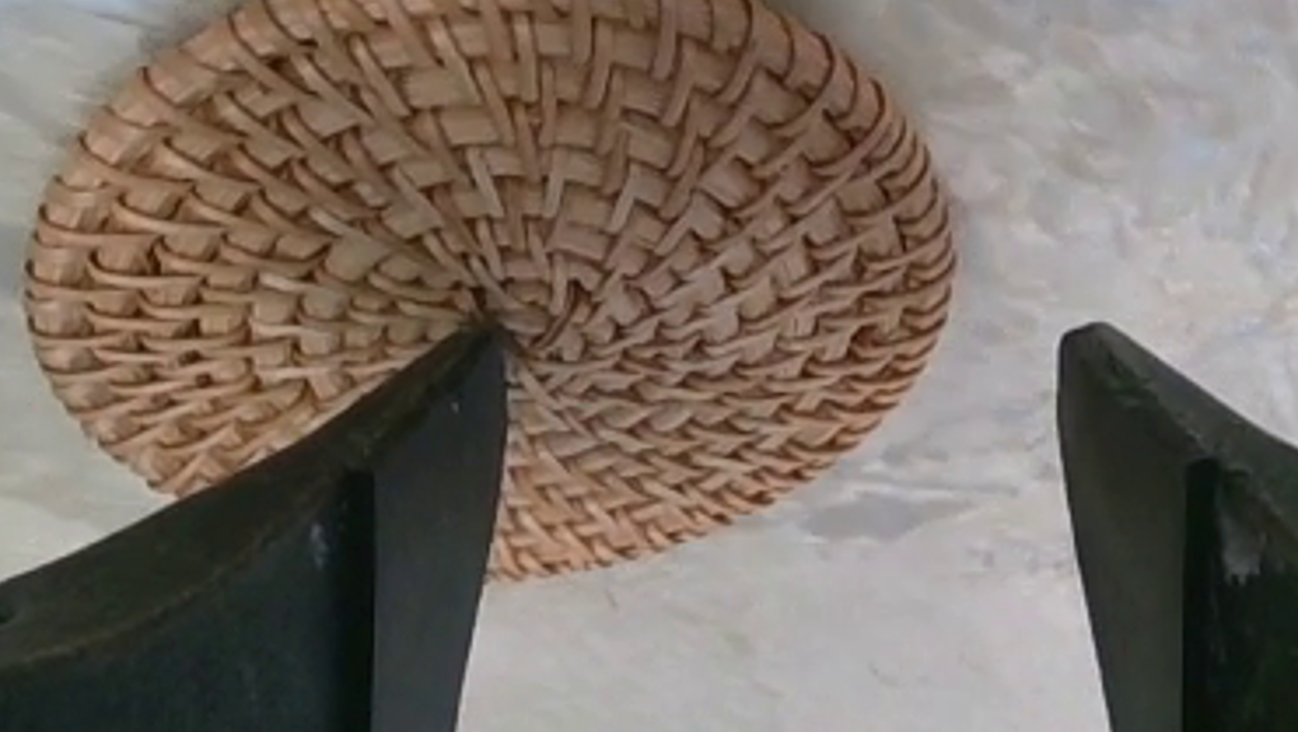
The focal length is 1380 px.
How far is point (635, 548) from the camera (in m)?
0.18
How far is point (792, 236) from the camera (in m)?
0.15
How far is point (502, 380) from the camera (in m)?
0.15
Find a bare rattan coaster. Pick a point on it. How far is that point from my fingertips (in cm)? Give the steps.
Where the fingertips would meet: at (779, 343), depth ≈ 15.0 cm
Bare rattan coaster: at (607, 159), depth ≈ 13.5 cm
Forward = object depth - fingertip depth = 13.5 - 15.0 = -1.5 cm
Right of the fingertips ≈ -1.7 cm
Down from the fingertips ≈ -2.0 cm
Distance = √(forward² + right² + down²) = √((-1.5)² + (-1.7)² + (-2.0)²) = 3.0 cm
